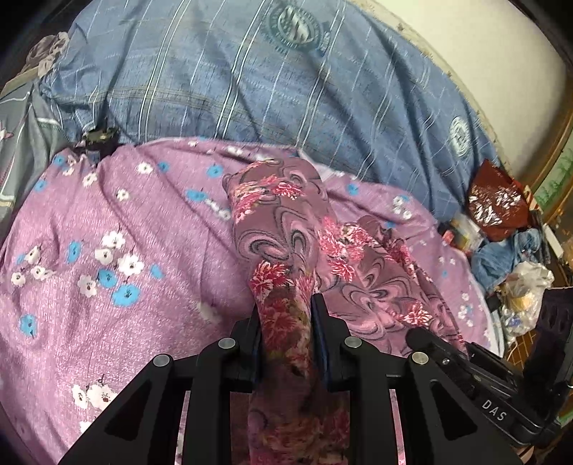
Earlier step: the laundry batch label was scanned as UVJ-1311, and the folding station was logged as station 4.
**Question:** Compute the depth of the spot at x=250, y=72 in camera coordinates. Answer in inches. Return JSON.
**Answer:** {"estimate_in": 12.7}

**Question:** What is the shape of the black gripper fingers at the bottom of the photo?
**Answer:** Long, straight and narrow

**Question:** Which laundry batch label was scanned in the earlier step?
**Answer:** The laundry batch label scanned was UVJ-1311.

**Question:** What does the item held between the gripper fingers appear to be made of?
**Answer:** Soft, thin fabric

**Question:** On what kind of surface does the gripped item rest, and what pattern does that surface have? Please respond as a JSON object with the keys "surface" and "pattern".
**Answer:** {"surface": "cloth-covered bed", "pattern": "floral"}

